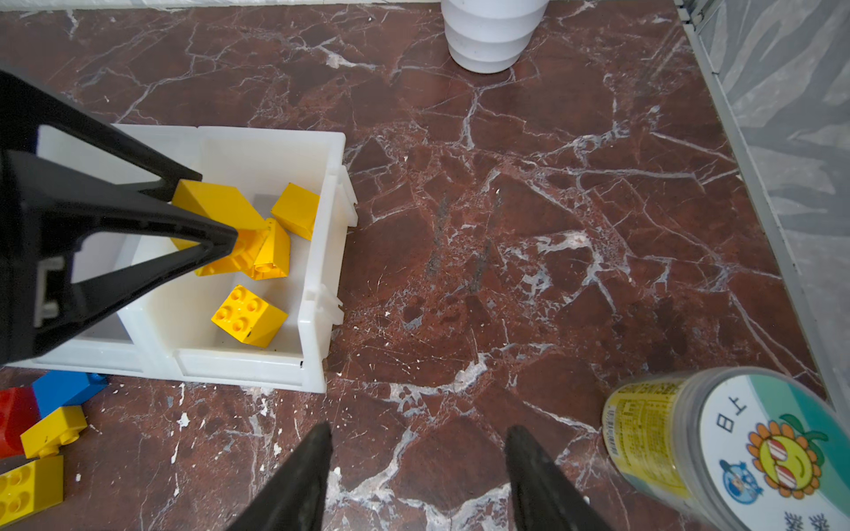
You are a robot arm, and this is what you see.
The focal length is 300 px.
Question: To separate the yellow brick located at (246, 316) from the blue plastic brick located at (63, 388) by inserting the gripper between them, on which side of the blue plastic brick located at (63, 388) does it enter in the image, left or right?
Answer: right

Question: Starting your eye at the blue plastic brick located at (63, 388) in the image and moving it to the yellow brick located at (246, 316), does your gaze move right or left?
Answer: right

